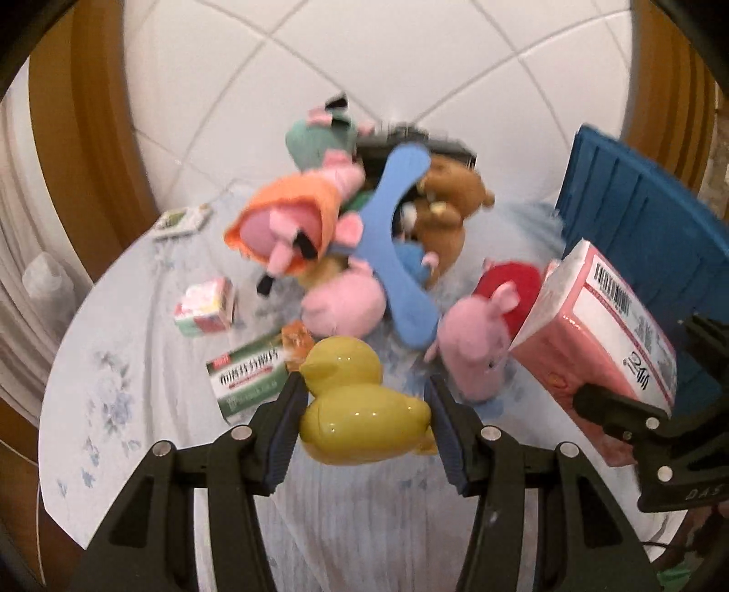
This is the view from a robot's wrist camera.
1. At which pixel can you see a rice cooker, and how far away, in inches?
I can't answer that: there isn't a rice cooker in the photo.
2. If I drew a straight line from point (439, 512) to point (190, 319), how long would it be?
That's roughly 15.4 in.
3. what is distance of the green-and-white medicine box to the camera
Maybe 12.0 in.
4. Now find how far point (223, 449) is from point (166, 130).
They're about 34.0 in apart.
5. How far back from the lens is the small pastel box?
Maybe 13.7 in.
